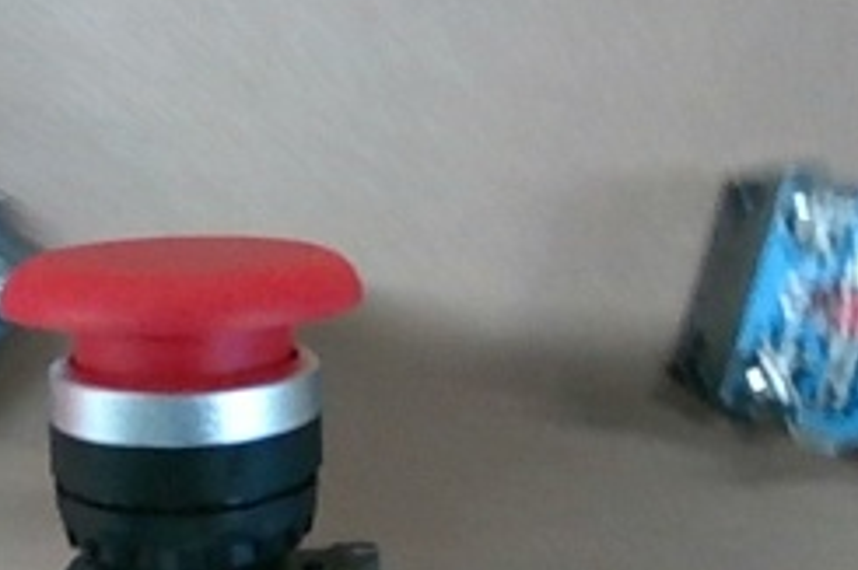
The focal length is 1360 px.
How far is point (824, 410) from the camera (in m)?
0.18
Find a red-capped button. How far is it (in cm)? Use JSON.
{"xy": [183, 312], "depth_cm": 13.2}
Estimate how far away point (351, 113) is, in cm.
20.6
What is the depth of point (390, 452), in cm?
20.6
